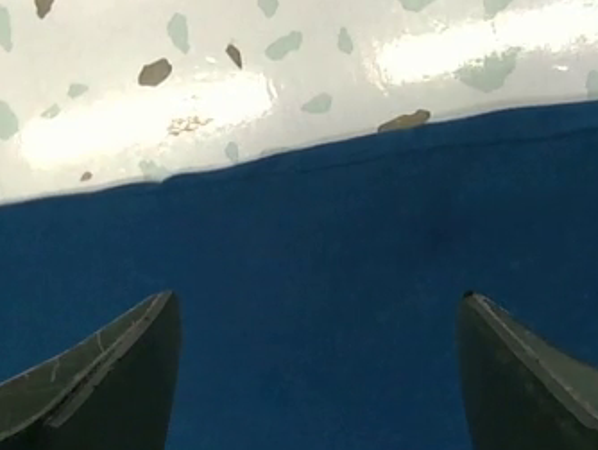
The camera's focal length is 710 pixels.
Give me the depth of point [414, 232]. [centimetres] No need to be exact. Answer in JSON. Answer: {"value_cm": 24}
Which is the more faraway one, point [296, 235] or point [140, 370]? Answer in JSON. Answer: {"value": "point [296, 235]"}
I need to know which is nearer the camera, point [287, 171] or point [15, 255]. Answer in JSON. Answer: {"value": "point [287, 171]"}
